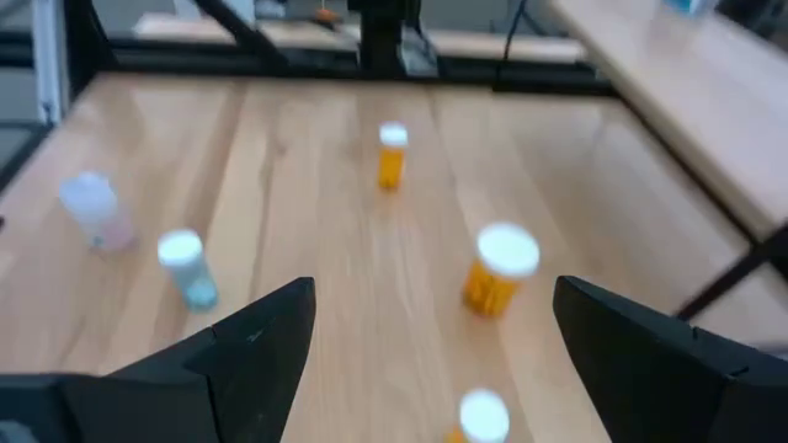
A guess about which side of the white bottle located at column 89, row 198 the cap located at column 507, row 246 is on turned out incorrect. Which side was guessed, right or left?
Answer: left
To drag the white bottle located at column 89, row 198 toward the middle of the image, which side of it do you hold, left or right?
Answer: right
